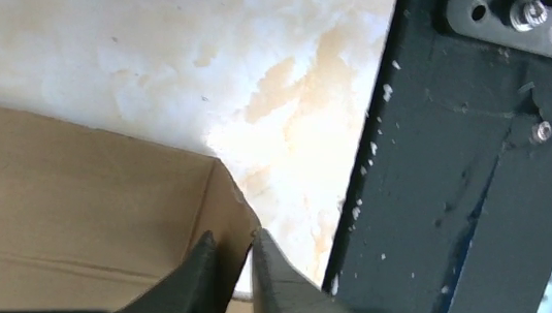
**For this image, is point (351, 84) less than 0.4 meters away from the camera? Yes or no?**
yes

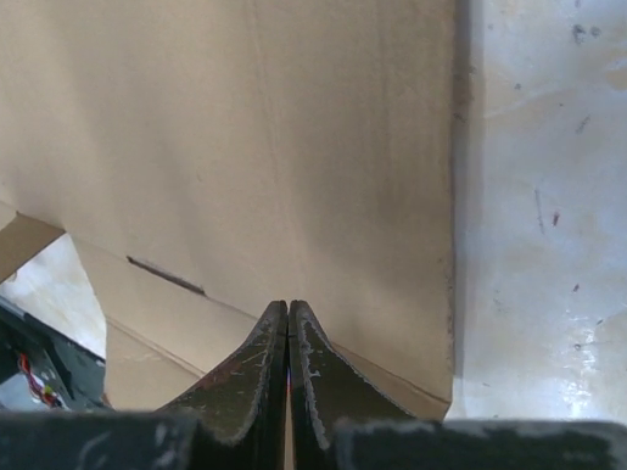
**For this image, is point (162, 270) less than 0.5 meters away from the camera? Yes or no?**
yes

